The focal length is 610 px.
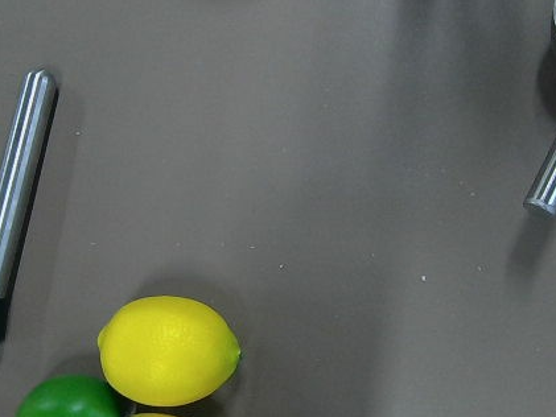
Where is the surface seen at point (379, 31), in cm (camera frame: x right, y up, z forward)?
(7.5, 13.1, 43.8)

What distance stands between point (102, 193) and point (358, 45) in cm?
21.9

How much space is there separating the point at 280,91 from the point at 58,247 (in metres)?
0.20

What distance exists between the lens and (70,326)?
45.3cm

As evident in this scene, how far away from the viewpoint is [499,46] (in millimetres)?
419

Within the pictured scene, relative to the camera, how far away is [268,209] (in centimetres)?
43.6

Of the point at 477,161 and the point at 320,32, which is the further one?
the point at 320,32

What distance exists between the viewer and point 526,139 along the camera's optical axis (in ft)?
1.34

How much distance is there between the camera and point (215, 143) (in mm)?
451

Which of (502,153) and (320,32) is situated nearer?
(502,153)

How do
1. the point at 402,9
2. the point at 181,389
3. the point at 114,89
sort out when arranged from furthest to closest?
the point at 114,89 → the point at 402,9 → the point at 181,389

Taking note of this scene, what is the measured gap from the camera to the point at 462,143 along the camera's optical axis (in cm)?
41.5

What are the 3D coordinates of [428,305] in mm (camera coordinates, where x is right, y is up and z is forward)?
(100, -64, 406)

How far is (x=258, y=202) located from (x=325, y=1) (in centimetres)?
16.0

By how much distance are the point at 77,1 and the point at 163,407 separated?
1.043 feet

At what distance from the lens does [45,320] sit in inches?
18.01

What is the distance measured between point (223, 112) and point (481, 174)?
19.0 centimetres

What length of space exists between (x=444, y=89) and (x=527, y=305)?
157 millimetres

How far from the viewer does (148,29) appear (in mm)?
475

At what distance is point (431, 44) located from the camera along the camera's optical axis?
429mm

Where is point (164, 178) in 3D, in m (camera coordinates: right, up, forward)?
(-0.083, 0.022, 0.455)

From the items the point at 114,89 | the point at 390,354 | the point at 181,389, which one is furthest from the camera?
the point at 114,89

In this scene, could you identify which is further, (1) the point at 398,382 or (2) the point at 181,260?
(2) the point at 181,260
